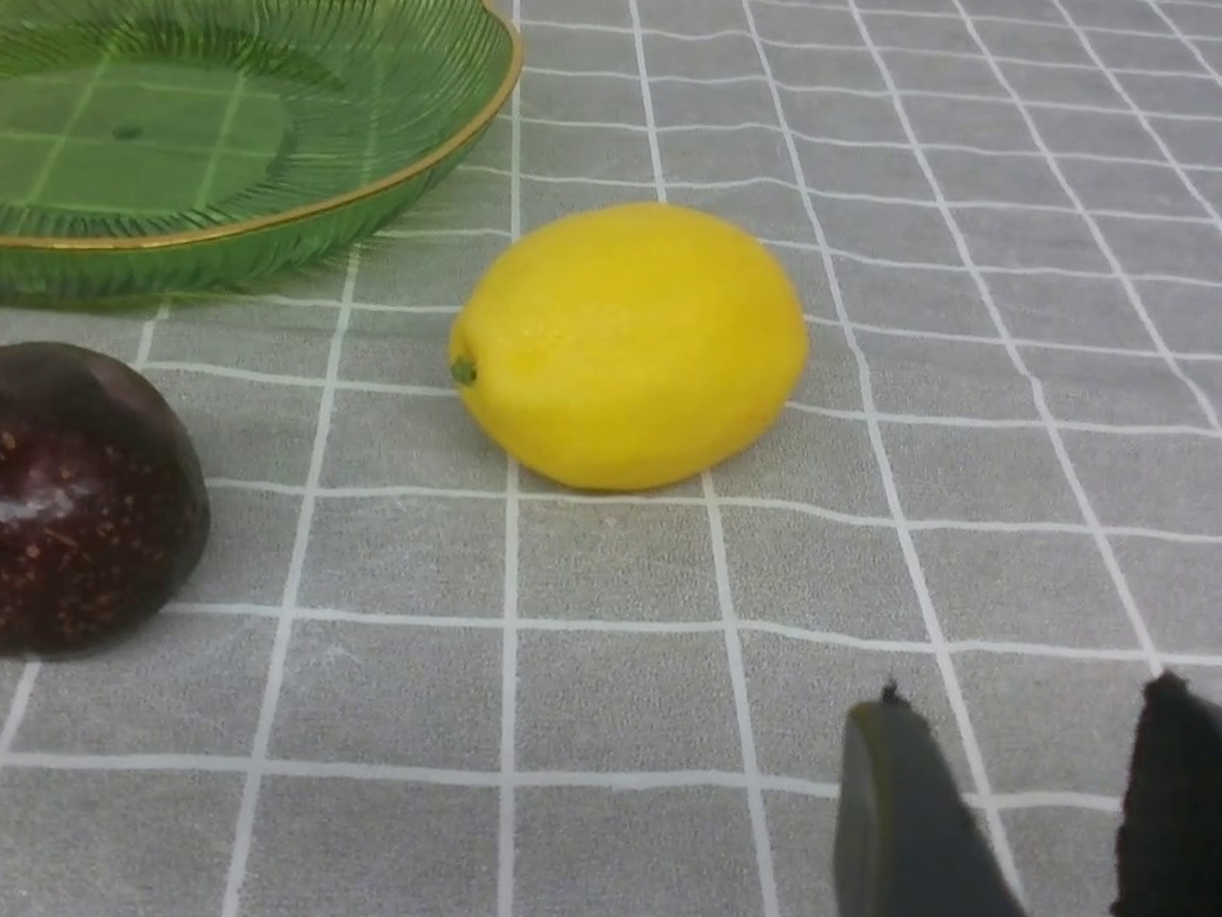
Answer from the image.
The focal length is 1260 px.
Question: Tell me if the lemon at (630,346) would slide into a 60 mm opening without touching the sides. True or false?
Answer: False.

